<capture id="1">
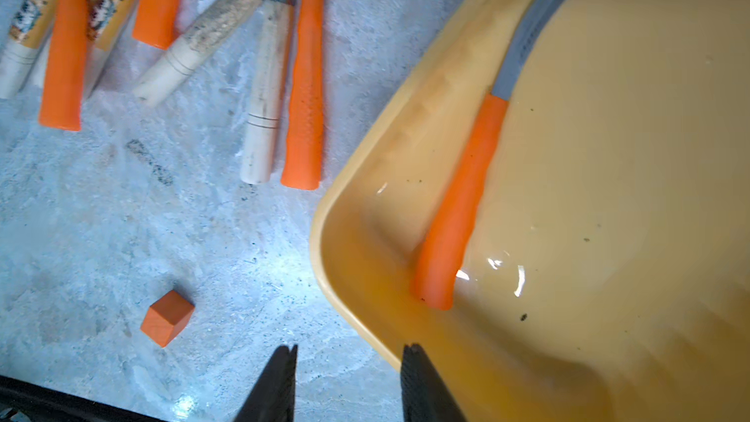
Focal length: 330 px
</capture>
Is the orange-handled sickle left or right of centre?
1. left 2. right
1
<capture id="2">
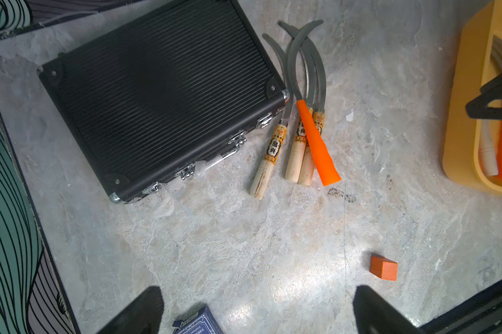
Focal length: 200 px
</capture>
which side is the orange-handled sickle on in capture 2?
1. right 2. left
1
